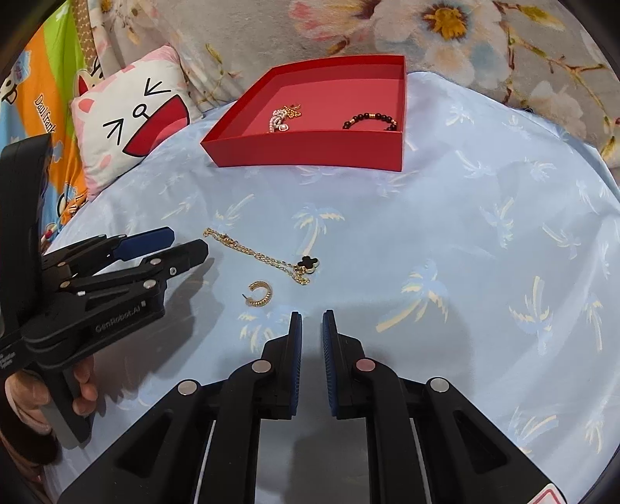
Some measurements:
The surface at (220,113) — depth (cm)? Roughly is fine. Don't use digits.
forty-three centimetres
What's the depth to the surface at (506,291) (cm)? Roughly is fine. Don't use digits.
twelve centimetres
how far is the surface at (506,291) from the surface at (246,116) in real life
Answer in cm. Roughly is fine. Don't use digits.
thirty-nine centimetres
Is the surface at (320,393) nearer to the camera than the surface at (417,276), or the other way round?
the surface at (320,393)
